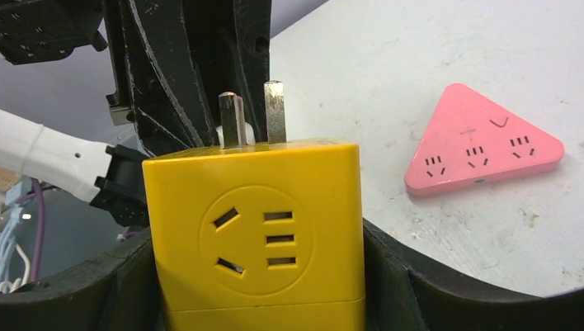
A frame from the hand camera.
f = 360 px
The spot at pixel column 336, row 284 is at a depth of 3.7 inches.
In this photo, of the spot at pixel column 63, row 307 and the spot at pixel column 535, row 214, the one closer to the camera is the spot at pixel column 63, row 307.
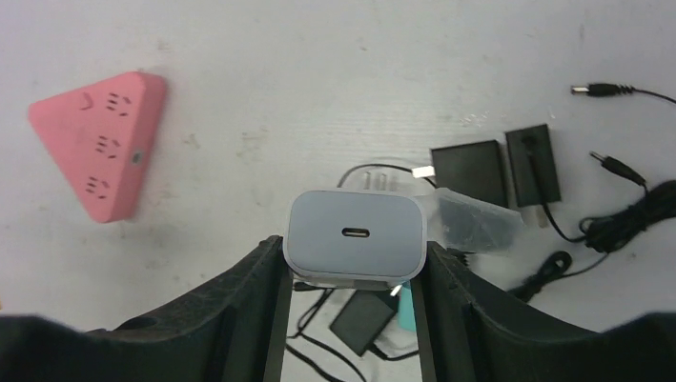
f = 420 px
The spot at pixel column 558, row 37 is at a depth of 10.5 inches.
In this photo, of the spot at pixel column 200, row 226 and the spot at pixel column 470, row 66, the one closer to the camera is the spot at pixel column 470, row 66.
